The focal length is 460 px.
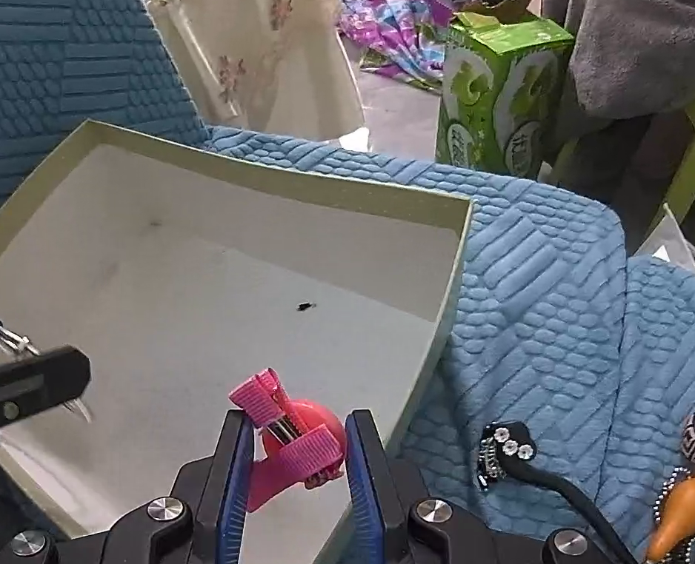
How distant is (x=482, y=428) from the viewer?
8.71 inches

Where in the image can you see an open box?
(453, 272)

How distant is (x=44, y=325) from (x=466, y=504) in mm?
280

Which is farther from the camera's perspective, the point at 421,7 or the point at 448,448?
the point at 421,7

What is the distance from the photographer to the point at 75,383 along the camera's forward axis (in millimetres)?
128

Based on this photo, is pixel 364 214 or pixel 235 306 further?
pixel 235 306

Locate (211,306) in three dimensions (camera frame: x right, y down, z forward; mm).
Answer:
(-86, 15, 280)

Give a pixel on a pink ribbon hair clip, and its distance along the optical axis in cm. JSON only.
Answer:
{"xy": [293, 442], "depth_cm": 10.6}

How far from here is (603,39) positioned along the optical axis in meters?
0.465

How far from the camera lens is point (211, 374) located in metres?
0.255

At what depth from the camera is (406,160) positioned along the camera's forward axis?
336mm

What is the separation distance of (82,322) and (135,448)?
0.357 ft

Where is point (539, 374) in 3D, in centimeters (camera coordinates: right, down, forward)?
(10.9, 5.0, 23.7)

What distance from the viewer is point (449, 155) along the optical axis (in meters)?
0.759

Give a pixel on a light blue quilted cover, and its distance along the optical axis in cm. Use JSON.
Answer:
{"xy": [534, 287], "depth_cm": 26.6}

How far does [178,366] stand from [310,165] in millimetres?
181

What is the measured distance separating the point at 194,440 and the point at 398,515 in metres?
0.187

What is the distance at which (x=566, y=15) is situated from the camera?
574mm

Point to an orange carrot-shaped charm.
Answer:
[690, 513]

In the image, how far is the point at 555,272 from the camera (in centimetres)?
27.1

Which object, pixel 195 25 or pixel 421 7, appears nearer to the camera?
pixel 195 25
